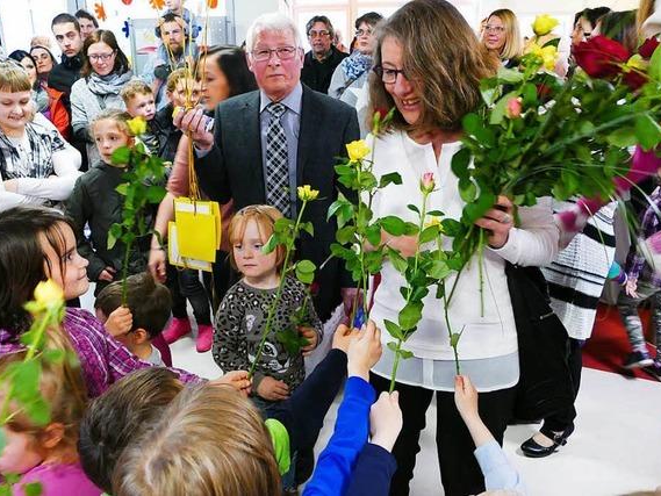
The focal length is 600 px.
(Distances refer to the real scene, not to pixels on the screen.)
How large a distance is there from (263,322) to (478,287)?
77 centimetres

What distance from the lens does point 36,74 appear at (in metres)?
4.23

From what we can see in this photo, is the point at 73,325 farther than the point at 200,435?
Yes

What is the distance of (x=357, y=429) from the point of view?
1.08 metres

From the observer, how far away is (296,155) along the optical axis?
6.56ft

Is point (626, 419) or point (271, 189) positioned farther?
point (626, 419)

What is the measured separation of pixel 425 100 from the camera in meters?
1.27

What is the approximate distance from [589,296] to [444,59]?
1303mm

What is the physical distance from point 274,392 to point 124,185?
718mm

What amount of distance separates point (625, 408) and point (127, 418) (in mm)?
2277

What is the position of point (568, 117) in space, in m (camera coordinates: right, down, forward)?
(0.39, -0.21, 0.97)

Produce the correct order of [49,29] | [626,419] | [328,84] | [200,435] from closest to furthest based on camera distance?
[200,435], [626,419], [328,84], [49,29]

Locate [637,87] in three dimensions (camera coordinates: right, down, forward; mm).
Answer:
(496, -259, 958)

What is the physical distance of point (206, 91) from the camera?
2.54 metres

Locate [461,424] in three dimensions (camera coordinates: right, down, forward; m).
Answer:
(0.30, 0.41, 1.38)

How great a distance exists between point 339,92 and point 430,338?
3.08 meters

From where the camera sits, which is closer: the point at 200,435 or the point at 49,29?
the point at 200,435

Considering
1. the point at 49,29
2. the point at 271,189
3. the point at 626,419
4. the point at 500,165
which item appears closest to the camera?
the point at 500,165

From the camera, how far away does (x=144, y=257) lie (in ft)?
9.16

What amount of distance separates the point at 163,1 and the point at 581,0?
5.64 meters

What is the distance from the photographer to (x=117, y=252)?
2778 millimetres

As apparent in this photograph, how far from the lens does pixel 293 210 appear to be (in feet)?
6.70

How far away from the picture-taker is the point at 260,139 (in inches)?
78.9
